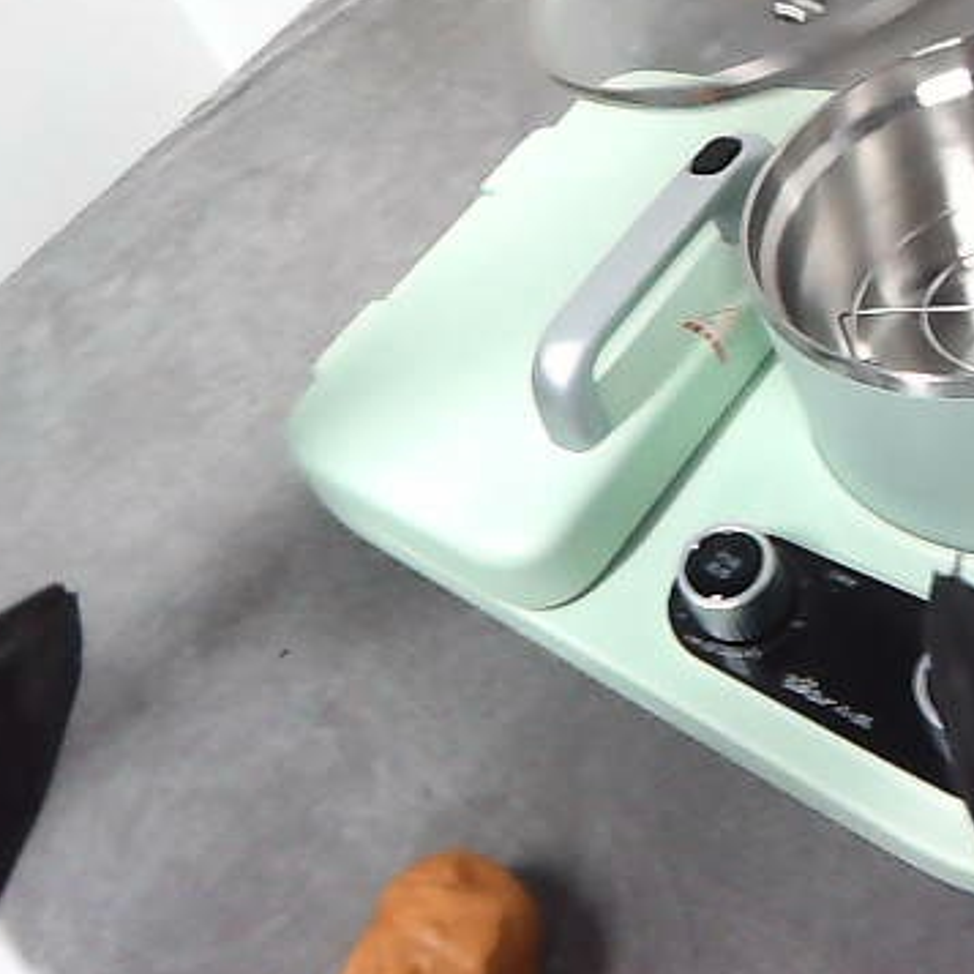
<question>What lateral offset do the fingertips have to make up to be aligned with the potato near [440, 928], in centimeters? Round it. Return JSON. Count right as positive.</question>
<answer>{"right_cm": -2}</answer>
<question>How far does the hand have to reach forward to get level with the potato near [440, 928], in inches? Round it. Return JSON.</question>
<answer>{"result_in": 7}</answer>
